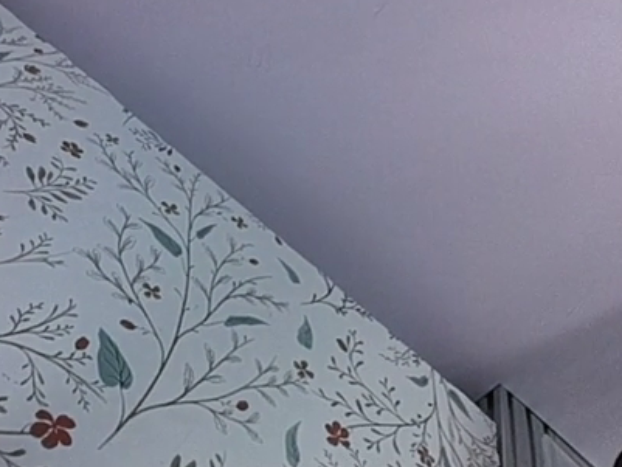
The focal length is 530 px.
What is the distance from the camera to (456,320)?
47.0 centimetres

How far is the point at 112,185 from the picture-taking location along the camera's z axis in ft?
1.070

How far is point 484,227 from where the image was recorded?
43.8 centimetres

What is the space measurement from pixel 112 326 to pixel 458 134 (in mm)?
309

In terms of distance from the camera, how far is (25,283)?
224 mm

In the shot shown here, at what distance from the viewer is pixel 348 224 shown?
467mm

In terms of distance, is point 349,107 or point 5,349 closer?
point 5,349

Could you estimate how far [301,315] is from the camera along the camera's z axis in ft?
1.167

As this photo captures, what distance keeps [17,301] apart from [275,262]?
204 millimetres

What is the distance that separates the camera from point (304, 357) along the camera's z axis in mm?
322

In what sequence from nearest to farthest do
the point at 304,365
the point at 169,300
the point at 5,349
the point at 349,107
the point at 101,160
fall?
the point at 5,349 < the point at 169,300 < the point at 304,365 < the point at 101,160 < the point at 349,107

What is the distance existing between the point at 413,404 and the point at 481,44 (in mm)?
281

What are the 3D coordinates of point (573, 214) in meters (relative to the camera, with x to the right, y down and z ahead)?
(0.224, -0.016, 0.415)

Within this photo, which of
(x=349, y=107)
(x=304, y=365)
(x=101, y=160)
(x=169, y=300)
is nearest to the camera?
(x=169, y=300)

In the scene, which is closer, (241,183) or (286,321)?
(286,321)

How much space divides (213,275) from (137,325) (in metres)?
0.079

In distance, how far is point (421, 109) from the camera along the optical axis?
421 millimetres

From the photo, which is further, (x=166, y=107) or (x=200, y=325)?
(x=166, y=107)

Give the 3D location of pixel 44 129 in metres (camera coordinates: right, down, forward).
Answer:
(-0.179, -0.071, 0.321)

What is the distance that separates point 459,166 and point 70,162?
0.300 m

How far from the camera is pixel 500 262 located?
0.444 meters

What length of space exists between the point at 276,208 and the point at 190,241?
0.151 m

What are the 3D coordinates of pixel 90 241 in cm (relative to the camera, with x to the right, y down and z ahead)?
(-12.2, 0.4, 27.6)
